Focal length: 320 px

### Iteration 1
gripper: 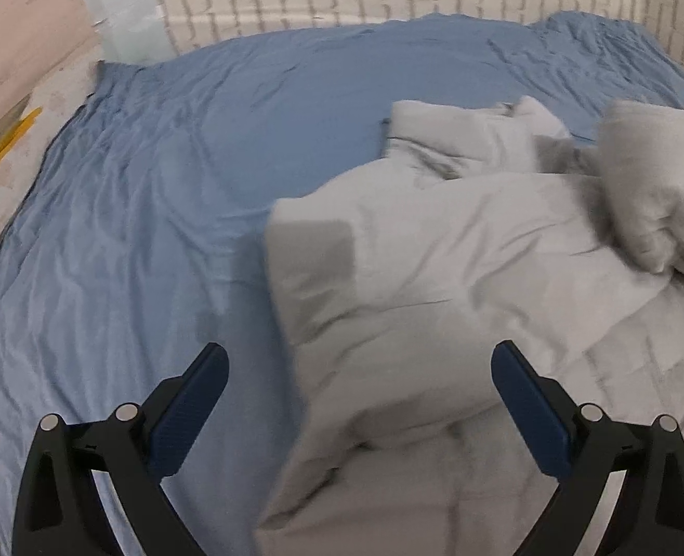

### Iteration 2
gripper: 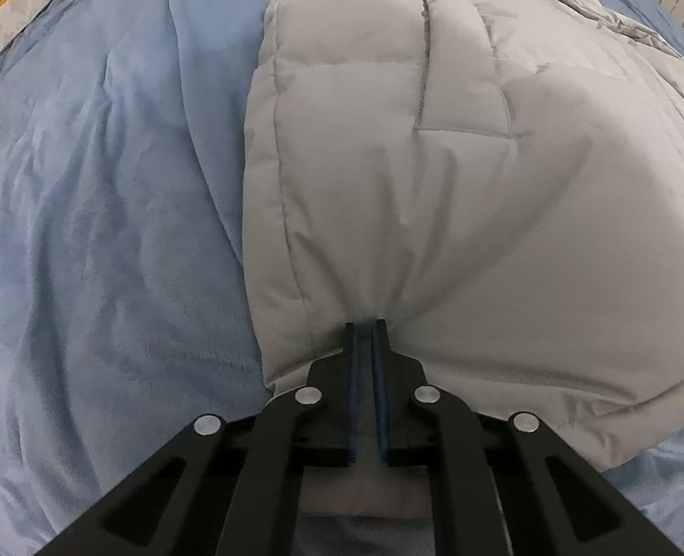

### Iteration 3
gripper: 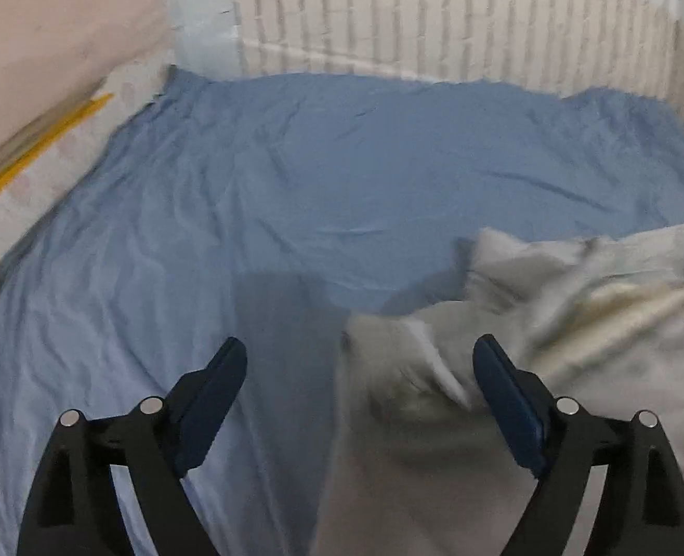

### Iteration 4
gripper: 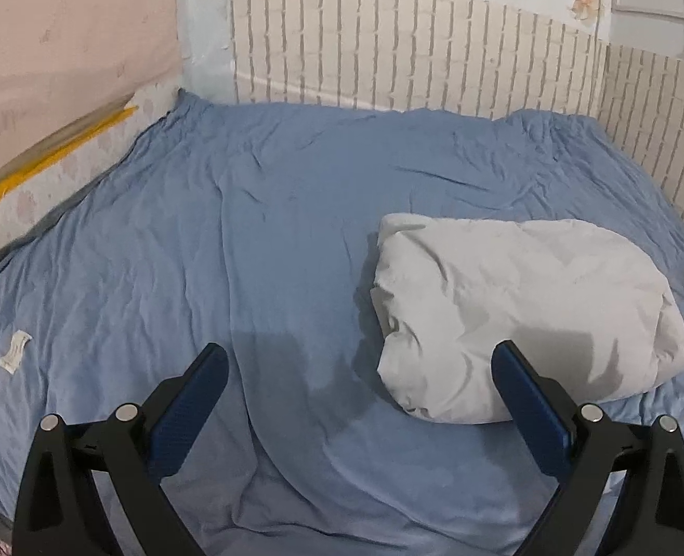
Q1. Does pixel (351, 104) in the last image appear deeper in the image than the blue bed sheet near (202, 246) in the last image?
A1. Yes.

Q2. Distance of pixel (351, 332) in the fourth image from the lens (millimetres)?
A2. Around 453 mm.

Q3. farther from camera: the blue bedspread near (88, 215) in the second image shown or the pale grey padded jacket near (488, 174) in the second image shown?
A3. The blue bedspread.

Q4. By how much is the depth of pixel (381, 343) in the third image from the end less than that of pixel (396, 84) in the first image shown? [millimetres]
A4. 395 mm.

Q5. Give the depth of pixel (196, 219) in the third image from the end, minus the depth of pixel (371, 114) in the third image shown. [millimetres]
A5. -575 mm.

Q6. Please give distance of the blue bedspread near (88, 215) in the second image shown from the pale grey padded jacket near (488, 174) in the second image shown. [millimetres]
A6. Around 189 mm.

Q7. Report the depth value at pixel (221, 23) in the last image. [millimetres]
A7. Around 1066 mm.

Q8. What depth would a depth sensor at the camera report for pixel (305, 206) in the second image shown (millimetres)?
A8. Around 106 mm.

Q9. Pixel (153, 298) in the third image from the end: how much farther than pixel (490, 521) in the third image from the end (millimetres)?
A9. Around 78 mm.

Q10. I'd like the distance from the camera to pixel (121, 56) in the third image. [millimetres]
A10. Around 642 mm.

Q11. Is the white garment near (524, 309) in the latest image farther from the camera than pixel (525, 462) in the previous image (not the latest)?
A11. Yes.

